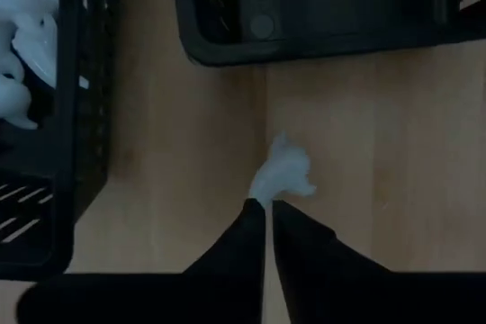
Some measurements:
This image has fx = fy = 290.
[request] What's the move from fingertips to the small white ghost-shaped decoration at 281,176, per gripper axis?
[reply] To get to the small white ghost-shaped decoration at 281,176: 0.2 inches to the right, 0.4 inches up and 0.5 inches forward.
